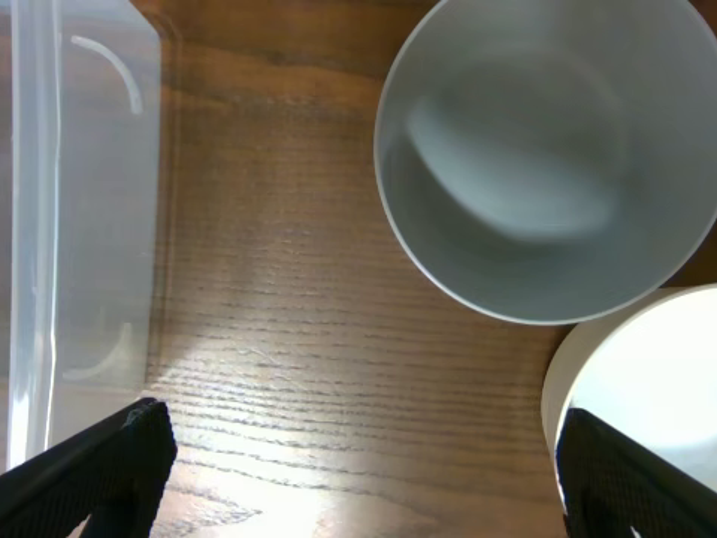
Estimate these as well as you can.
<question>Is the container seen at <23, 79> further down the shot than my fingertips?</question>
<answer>No</answer>
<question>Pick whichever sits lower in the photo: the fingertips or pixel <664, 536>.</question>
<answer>Pixel <664, 536></answer>
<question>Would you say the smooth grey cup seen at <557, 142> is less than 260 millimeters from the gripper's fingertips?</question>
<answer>Yes</answer>
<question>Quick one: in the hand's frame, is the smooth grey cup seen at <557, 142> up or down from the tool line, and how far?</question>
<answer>Up 34 millimeters</answer>
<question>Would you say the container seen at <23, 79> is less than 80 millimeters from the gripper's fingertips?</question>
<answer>No</answer>
